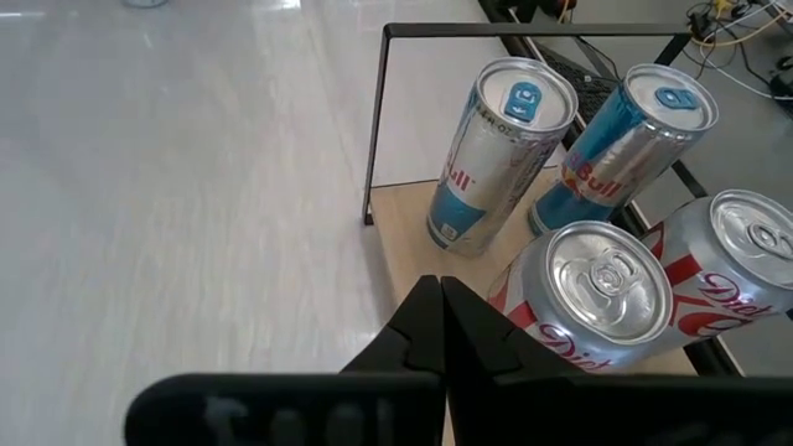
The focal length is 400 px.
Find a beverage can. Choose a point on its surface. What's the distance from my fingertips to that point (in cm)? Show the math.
Where the fingertips would meet: pixel (440, 293), depth ≈ 10.9 cm
Beverage can: pixel (657, 115), depth ≈ 21.2 cm
Forward = object depth − fingertip depth = 21.2 − 10.9 = 10.3 cm
Right of the fingertips ≈ 12.5 cm
Down from the fingertips ≈ -7.6 cm
Distance = √(forward² + right² + down²) = √(10.3² + 12.5² + (-7.6)²) = 17.9 cm
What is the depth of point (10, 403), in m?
0.245
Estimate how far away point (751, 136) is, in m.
2.059
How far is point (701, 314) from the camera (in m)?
0.196
